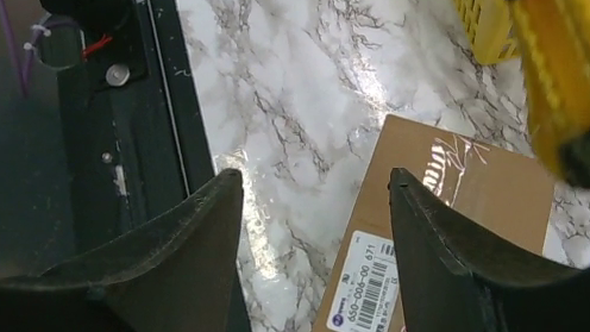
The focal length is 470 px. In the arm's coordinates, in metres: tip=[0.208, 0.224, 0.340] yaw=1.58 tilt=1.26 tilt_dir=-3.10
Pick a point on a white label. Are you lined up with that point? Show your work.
White label: pixel (368, 287)
Where the gripper would land if it went straight down: (358, 256)
Gap right in the picture ~ 0.007 m
Gap up in the picture ~ -0.024 m
Picture right, in the arm's axes = (cos(yaw), sin(yaw)) = (cos(1.58), sin(1.58)) = (-0.009, 1.000)
Picture up, in the arm's axes = (-sin(yaw), cos(yaw)) = (-1.000, -0.009)
Move = gap right * picture right + gap up * picture up = 0.007 * (-0.009, 1.000) + (-0.024) * (-1.000, -0.009) = (0.024, 0.007) m
New position = tip + move = (0.208, 0.224) + (0.024, 0.007) = (0.232, 0.231) m
Length of the move = sqrt(0.024**2 + 0.007**2) = 0.025 m
Lined up (within 0.02 m)? 0.025 >= 0.02, so no
